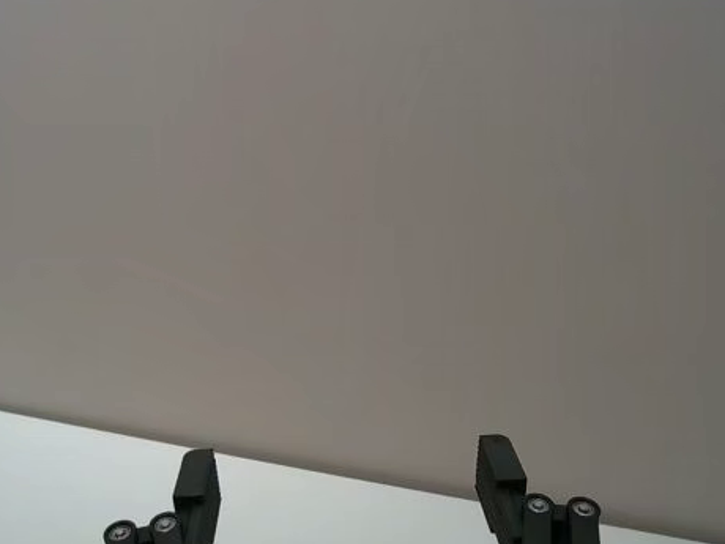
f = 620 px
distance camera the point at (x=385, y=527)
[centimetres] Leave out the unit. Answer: 40.0
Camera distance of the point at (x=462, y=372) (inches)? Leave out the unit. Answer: 17.7
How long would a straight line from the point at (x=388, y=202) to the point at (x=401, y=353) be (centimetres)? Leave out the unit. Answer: 11.1
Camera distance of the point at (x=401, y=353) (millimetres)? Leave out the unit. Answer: 456
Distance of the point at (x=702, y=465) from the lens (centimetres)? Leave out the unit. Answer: 43.2
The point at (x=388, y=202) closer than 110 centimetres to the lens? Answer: yes
